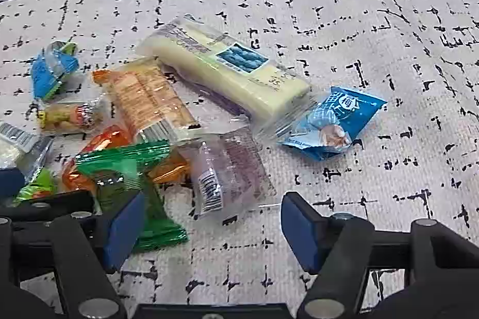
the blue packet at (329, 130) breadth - 0.030 m
